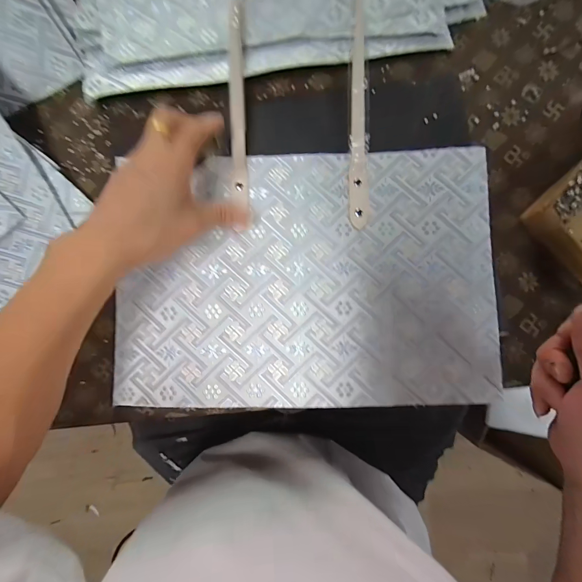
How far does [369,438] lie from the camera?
523mm

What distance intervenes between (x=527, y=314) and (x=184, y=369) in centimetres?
37.7

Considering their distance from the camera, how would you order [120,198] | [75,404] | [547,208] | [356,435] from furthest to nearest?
1. [356,435]
2. [75,404]
3. [547,208]
4. [120,198]

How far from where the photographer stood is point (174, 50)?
334 millimetres

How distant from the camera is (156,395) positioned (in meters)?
0.318

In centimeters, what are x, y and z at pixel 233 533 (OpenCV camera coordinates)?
(-4.8, 20.3, 25.1)

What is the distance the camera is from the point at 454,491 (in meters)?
1.008

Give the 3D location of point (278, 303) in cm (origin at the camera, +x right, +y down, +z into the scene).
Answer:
(-1.4, 1.3, 32.3)

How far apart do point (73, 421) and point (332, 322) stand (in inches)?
11.86

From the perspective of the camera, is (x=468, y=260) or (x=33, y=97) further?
(x=33, y=97)

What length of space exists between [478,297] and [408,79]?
25.5 cm

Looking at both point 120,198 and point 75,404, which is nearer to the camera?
point 120,198

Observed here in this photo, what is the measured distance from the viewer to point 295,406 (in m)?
0.311

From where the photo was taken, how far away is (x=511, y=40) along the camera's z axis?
13.39 inches

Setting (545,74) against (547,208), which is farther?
(545,74)

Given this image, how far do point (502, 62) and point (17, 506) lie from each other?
1.512 meters

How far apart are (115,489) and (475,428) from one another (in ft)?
3.707

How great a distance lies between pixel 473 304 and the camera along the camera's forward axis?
0.315 meters

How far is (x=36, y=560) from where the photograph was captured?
0.205m

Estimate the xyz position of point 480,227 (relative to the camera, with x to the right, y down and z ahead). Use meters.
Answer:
(0.200, -0.068, 0.317)

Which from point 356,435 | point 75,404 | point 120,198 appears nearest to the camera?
point 120,198

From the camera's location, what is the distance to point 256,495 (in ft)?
1.003

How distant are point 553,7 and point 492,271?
31.0 centimetres
